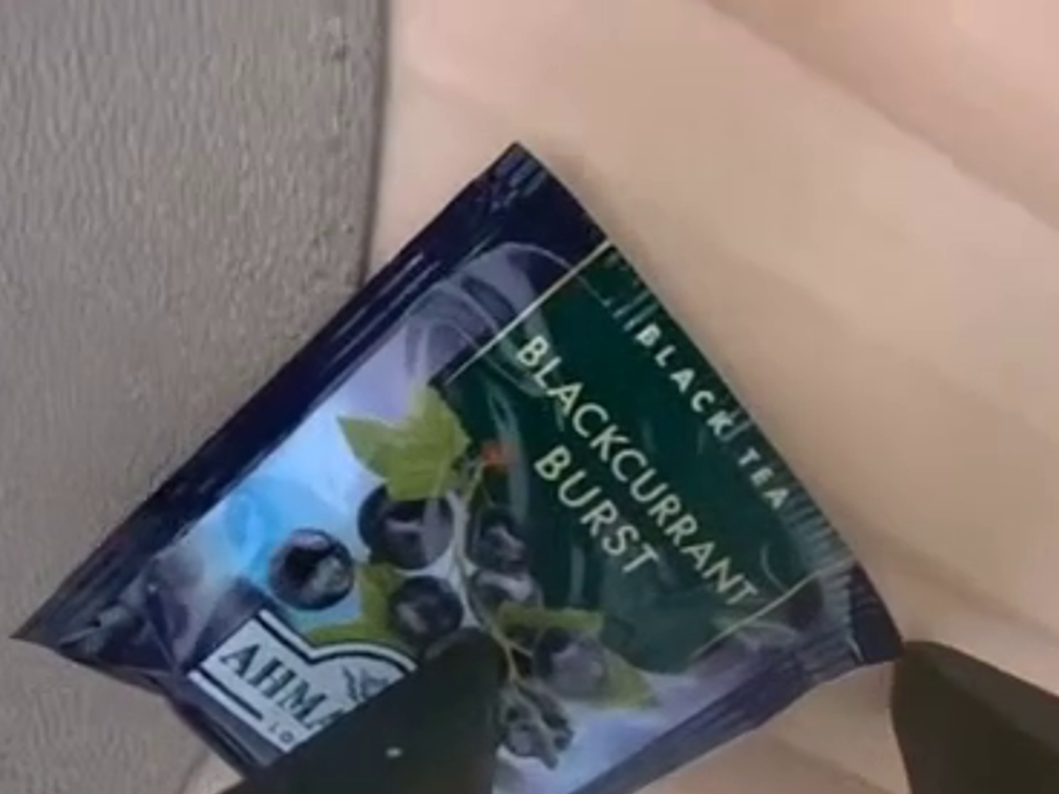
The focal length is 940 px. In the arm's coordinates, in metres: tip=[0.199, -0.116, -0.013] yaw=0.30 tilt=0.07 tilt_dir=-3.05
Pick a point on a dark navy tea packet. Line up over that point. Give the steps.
Dark navy tea packet: at (487, 513)
Going straight down, the gripper lands at: (712, 676)
Gap right in the picture ≈ -0.025 m
Gap up in the picture ≈ 0.020 m
Picture right, in the arm's axes = (cos(yaw), sin(yaw)) = (cos(0.30), sin(0.30)) = (0.955, 0.296)
Picture up, in the arm's axes = (-sin(yaw), cos(yaw)) = (-0.296, 0.955)
Move = gap right · picture right + gap up · picture up = -0.025 · (0.955, 0.296) + 0.020 · (-0.296, 0.955) = (-0.030, 0.012) m
New position = tip + move = (0.199, -0.116) + (-0.030, 0.012) = (0.169, -0.104) m
Distance to move = √((-0.030)² + 0.012²) = 0.032 m
Lined up already (within 0.02 m)? 0.032 ≥ 0.02, so no
